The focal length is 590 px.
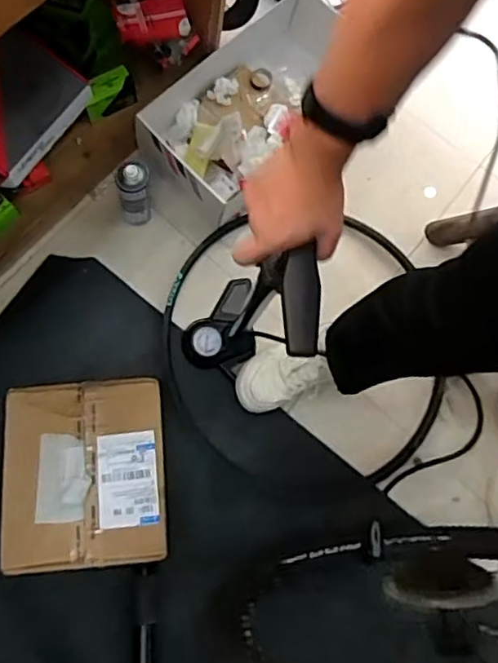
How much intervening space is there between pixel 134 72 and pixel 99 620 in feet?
3.382

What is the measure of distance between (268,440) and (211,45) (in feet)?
2.697

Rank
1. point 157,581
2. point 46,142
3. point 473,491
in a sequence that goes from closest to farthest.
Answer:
point 46,142
point 157,581
point 473,491

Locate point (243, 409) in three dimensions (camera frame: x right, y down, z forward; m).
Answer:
(-0.017, 0.137, 1.256)

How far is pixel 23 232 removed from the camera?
1162 mm

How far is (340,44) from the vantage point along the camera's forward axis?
1.157 ft

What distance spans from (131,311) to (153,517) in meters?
0.395

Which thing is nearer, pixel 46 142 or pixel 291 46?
pixel 46 142

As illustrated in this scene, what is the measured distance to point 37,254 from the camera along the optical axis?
1.228 meters

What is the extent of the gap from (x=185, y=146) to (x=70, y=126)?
28.6 centimetres

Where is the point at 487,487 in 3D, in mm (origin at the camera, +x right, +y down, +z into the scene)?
(459, 276, 1322)

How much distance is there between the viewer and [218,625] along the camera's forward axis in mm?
989

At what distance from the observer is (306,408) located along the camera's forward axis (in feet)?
4.174

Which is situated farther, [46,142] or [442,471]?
[442,471]

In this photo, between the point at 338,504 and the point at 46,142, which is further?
the point at 338,504

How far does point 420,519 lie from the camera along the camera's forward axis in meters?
1.256

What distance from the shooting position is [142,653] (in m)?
1.129

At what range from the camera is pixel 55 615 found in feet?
3.714

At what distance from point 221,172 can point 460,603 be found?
851 millimetres

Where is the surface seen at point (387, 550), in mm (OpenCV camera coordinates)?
(239, 364, 1223)

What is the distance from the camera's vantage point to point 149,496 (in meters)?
1.101

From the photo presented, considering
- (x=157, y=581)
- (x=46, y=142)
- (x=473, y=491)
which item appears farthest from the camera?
(x=473, y=491)

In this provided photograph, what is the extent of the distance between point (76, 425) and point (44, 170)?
1.582 feet
